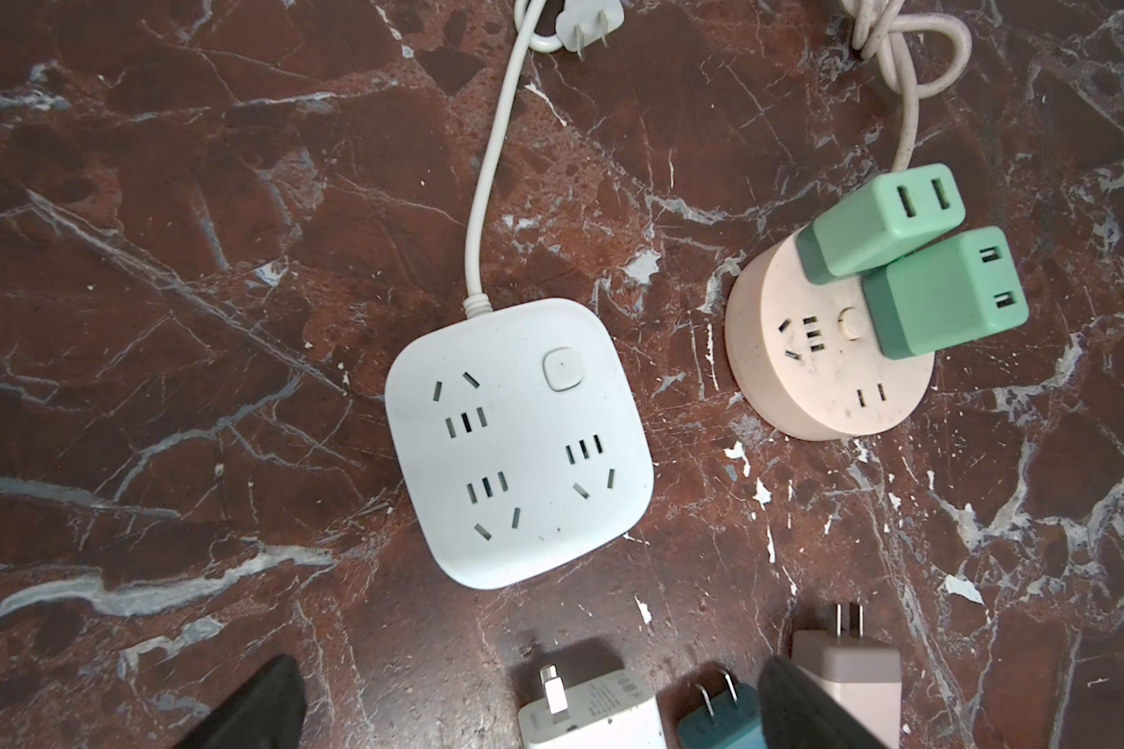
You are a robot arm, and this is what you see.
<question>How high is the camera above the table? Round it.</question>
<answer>roughly 21 cm</answer>
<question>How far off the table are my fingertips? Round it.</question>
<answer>roughly 12 cm</answer>
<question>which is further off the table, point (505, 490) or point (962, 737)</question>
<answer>point (505, 490)</answer>
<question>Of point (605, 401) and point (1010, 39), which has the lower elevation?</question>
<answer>point (1010, 39)</answer>
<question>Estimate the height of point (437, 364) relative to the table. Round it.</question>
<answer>roughly 3 cm</answer>
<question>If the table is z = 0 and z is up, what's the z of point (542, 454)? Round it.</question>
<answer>roughly 3 cm</answer>
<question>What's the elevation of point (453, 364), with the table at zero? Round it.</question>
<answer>roughly 3 cm</answer>
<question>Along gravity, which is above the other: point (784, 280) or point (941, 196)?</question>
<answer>point (941, 196)</answer>
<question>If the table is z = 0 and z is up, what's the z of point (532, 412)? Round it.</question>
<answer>roughly 3 cm</answer>
